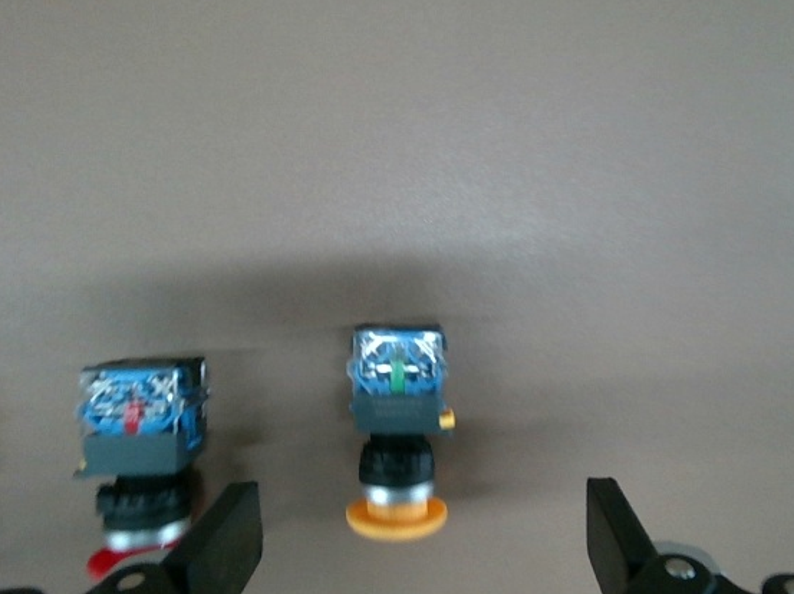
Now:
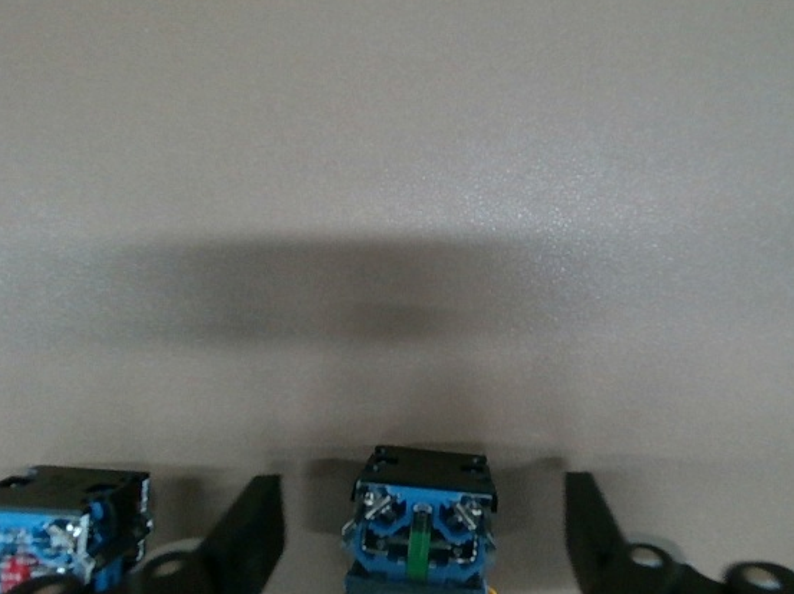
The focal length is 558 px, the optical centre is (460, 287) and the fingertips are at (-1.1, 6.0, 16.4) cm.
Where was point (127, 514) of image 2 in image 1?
[196, 378]
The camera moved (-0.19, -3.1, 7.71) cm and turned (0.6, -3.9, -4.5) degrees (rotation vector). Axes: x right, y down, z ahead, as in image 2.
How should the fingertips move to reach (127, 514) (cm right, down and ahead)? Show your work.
In image 1: (196, 378)
Lens distortion: small
With the camera's turn undone = (196, 378) rotated by (-0.6, 3.9, 4.5) degrees = (234, 362)
Disparity in y = 362 - 514 = -152 px
Pixels from centre = 362 - 287 = 75 px
Depth = (focal length * move down - pixels from centre * move ahead) / disparity = (558 * (-3.1) - 75 * 7.71) / (-152) = (-1729.8 - 578.25) / (-152) = -2308.05 / (-152) = 15.2 cm
Right of the camera ~ -9.2 cm
Down from the camera ~ 6.3 cm
Offset = (right, down, depth) - fingertips = (-9.2, 6.3, 15.2) - (-1.1, 6.0, 16.4) = (-8.1, 0.3, -1.2) cm
If I closed now, would that point be between the fingertips? no
